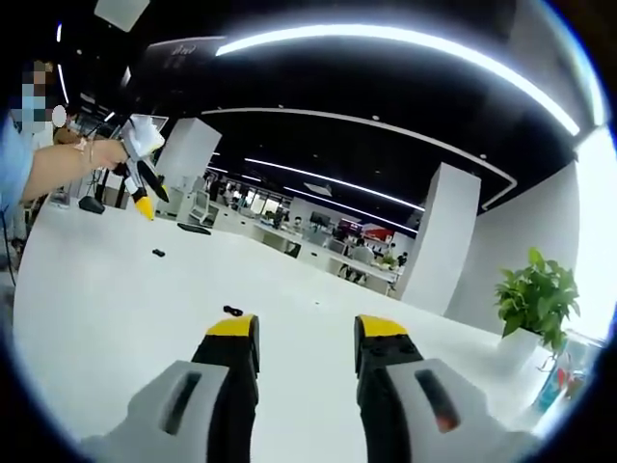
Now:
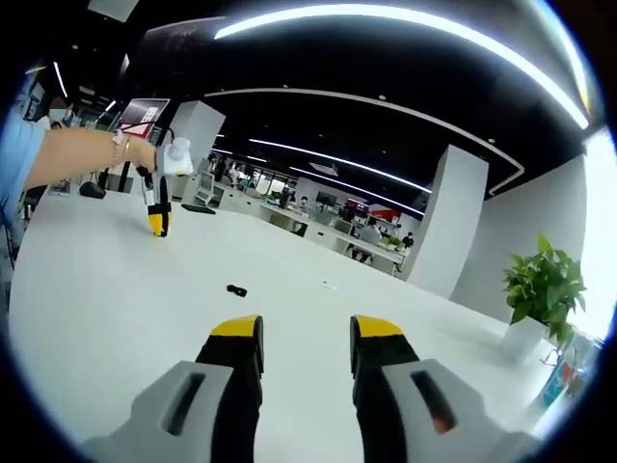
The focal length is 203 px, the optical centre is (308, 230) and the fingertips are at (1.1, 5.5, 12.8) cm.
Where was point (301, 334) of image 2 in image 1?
[295, 350]
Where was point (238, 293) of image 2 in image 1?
[234, 313]
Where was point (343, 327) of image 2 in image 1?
[342, 335]
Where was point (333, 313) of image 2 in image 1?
[327, 332]
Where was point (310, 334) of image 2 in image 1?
[305, 350]
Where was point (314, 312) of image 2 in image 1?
[308, 330]
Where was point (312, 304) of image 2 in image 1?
[306, 323]
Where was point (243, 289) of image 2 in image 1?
[239, 310]
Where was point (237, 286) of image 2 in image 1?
[233, 307]
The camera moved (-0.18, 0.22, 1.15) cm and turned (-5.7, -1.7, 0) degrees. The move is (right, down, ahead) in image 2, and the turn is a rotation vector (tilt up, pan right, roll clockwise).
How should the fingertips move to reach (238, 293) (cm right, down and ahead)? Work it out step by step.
Same point in image 1: (234, 313)
Lens distortion: too large to triangulate
Depth by eye ≈ 28.0 cm
Right of the camera ≈ -10.4 cm
Down from the camera ≈ 9.4 cm
From the fingertips = (right, down, depth) - fingertips = (-10.4, 9.4, 28.0) - (1.1, 5.5, 12.8) = (-11.5, 3.9, 15.2) cm
Is that point where the fingertips would close? no
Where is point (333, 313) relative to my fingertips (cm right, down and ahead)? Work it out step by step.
Same point in image 1: (327, 332)
Lens distortion: small
Corrected for the turn = (327, 332) rotated by (5.7, 1.7, 0) degrees = (332, 308)
Disparity in y = 308 - 313 = -5 px, too small to triangulate
Depth by eye ≈ 33.6 cm
Right of the camera ≈ 4.4 cm
Down from the camera ≈ 14.8 cm
From the fingertips = (right, down, depth) - fingertips = (4.4, 14.8, 33.6) - (1.1, 5.5, 12.8) = (3.3, 9.3, 20.8) cm
Is that point where the fingertips would close? no
